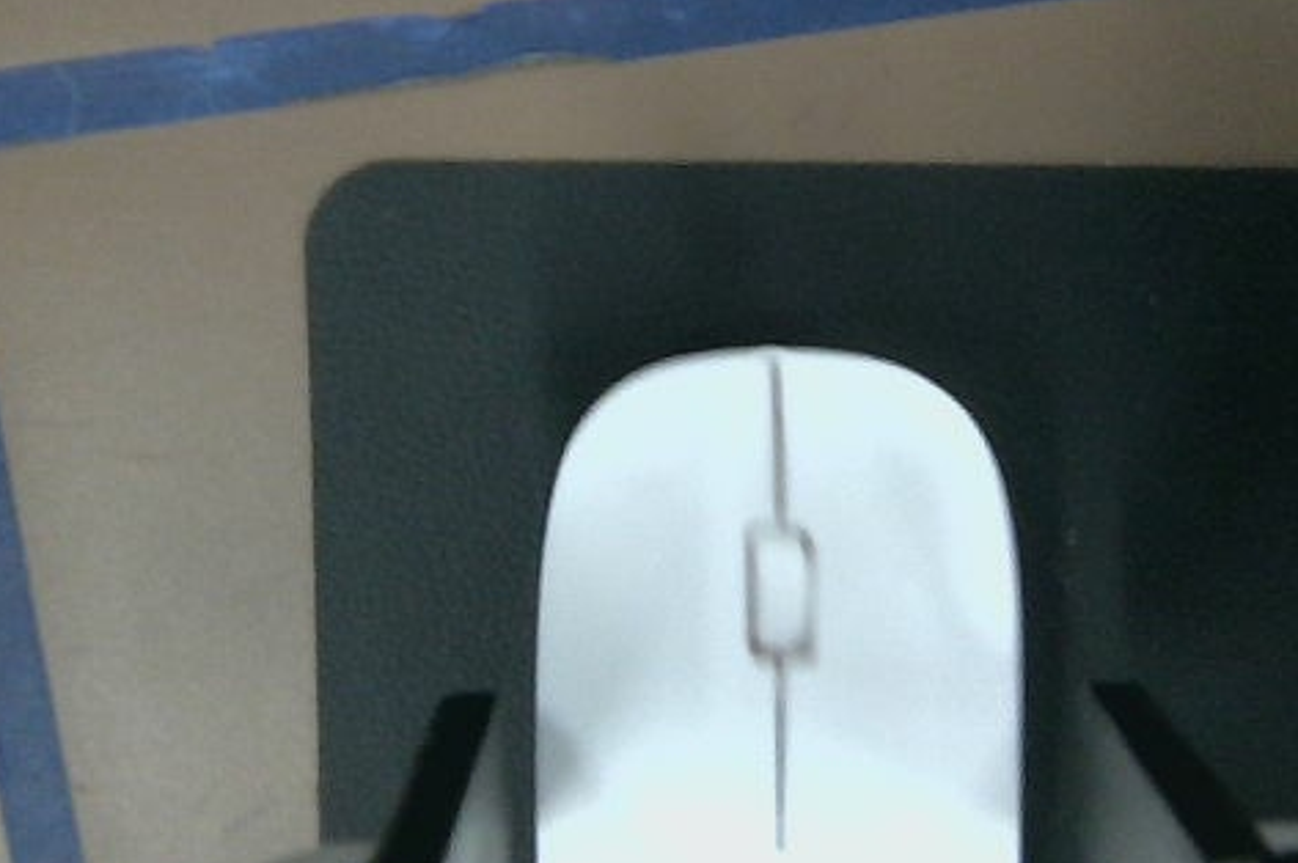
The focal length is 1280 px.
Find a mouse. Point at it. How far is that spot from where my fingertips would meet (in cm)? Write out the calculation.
Where the fingertips would meet: pixel (787, 743), depth ≈ 16.0 cm
Mouse: pixel (782, 639), depth ≈ 15.9 cm
Ahead = object depth - fingertip depth = 15.9 - 16.0 = -0.1 cm
Right of the fingertips ≈ -0.1 cm
Down from the fingertips ≈ -1.3 cm
Distance = sqrt(ahead^2 + right^2 + down^2) = sqrt((-0.1)^2 + (-0.1)^2 + (-1.3)^2) = 1.3 cm
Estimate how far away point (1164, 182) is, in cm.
17.0
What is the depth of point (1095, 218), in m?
0.170
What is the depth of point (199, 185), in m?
0.169
